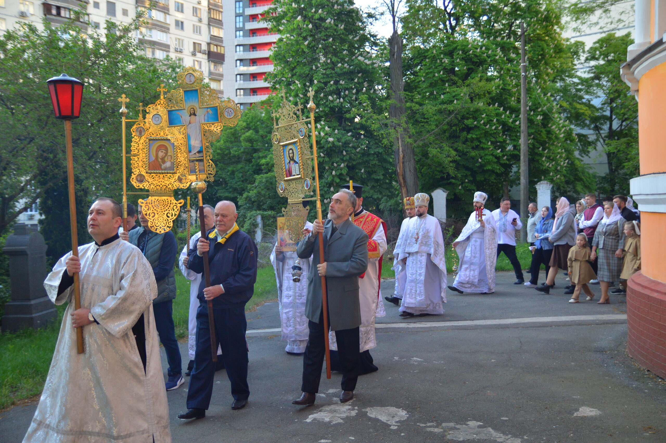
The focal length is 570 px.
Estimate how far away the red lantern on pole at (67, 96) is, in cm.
415.2
